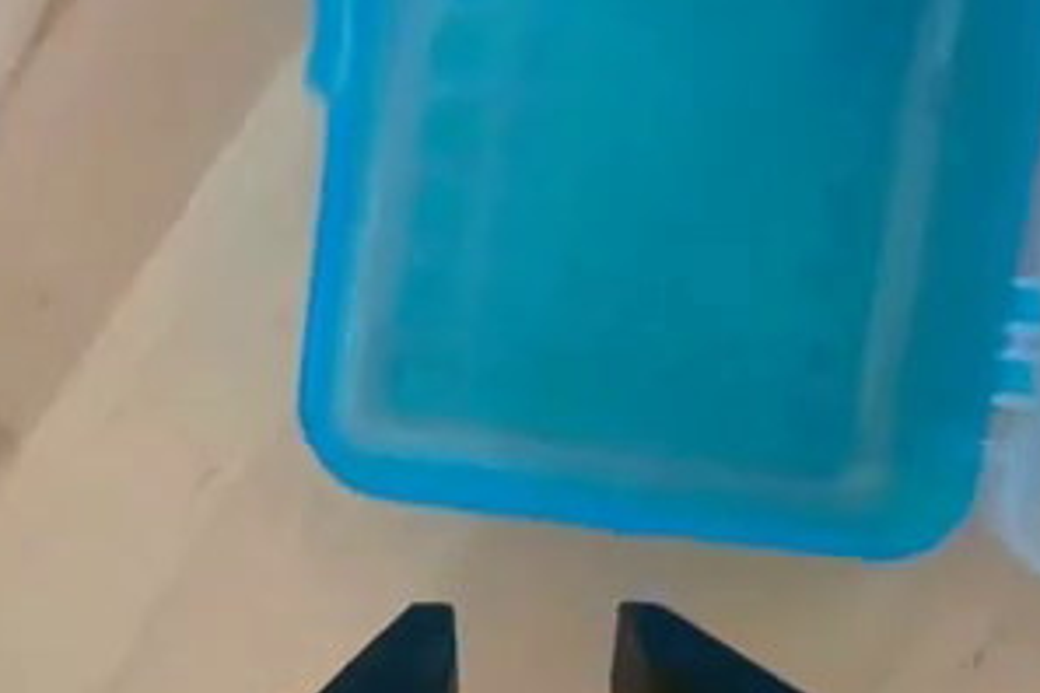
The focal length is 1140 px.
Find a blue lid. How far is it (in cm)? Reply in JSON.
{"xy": [688, 40], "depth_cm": 24.2}
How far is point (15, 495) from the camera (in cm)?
25.8
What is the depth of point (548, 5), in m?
0.242
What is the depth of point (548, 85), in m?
0.244
